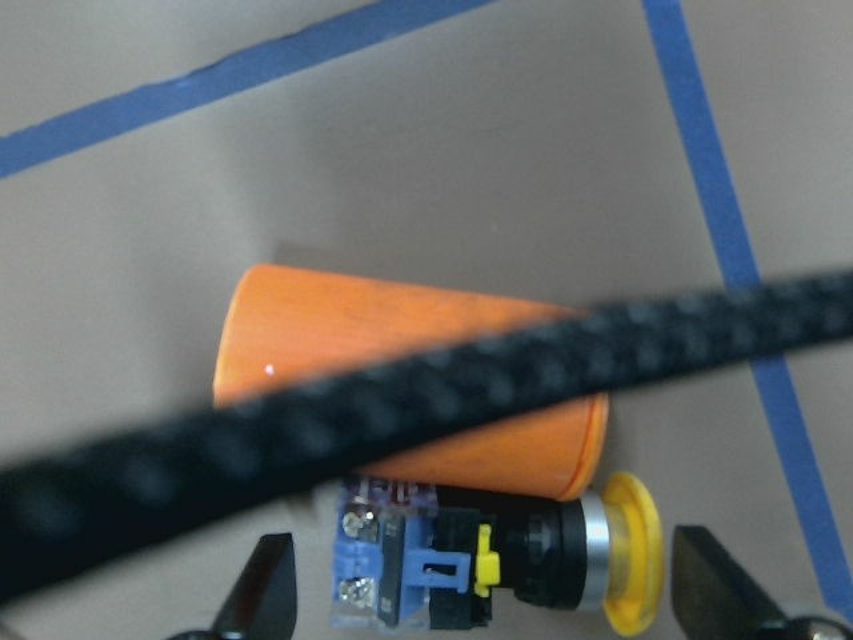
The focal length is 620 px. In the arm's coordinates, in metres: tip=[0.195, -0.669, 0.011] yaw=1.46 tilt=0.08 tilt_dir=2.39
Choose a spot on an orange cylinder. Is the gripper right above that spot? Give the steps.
Orange cylinder: at (300, 323)
Where the gripper would land: (478, 544)
Error right in the picture ≈ -0.039 m
Error up in the picture ≈ 0.060 m
Picture right, in the arm's axes = (cos(yaw), sin(yaw)) = (cos(1.46), sin(1.46)) = (0.111, 0.994)
Picture up, in the arm's axes = (-sin(yaw), cos(yaw)) = (-0.994, 0.111)
Move = error right × picture right + error up × picture up = -0.039 × (0.111, 0.994) + 0.060 × (-0.994, 0.111) = (-0.064, -0.032) m
Target = tip + move = (0.195, -0.669) + (-0.064, -0.032) = (0.131, -0.701) m
Distance to move = √((-0.064)² + (-0.032)²) = 0.072 m
Lined up (within 0.02 m)? 0.072 ≥ 0.02, so no
